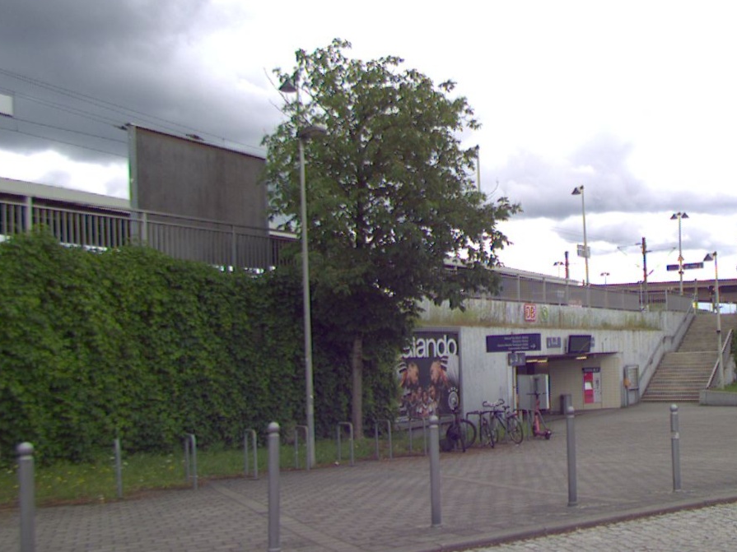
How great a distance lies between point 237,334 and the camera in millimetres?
18143

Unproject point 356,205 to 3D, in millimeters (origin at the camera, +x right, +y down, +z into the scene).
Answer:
(-220, -1572, 19434)

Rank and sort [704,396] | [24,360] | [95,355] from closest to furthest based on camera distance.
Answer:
[24,360] < [95,355] < [704,396]

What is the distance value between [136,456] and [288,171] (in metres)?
6.43

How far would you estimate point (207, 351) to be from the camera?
17.2 metres

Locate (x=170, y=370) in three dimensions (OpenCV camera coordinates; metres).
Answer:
(-3.79, 1.80, 16.54)

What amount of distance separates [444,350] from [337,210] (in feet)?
30.6

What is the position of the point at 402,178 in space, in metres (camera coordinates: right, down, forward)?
(0.74, -1.94, 17.13)

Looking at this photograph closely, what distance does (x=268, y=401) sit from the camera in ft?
61.1

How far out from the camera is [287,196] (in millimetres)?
18411

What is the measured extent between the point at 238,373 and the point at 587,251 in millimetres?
26547

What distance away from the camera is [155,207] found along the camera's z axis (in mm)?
18247

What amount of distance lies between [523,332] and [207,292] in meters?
14.8

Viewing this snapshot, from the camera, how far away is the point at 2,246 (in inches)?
583

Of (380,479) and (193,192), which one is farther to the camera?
(193,192)

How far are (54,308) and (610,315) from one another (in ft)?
99.3

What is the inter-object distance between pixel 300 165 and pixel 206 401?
5.10m

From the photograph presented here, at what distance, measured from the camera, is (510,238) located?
1771cm

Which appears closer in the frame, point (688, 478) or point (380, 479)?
point (688, 478)

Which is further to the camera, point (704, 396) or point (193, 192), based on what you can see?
point (704, 396)

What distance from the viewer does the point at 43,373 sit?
47.7 ft

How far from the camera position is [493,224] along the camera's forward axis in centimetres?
1970

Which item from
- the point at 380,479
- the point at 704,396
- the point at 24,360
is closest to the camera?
the point at 380,479
